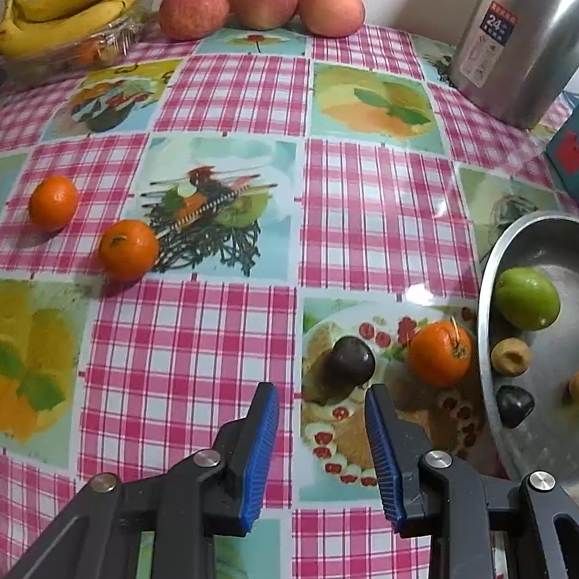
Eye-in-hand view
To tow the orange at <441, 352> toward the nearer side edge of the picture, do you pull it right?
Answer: yes
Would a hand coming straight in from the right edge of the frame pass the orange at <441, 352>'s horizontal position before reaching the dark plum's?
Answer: yes
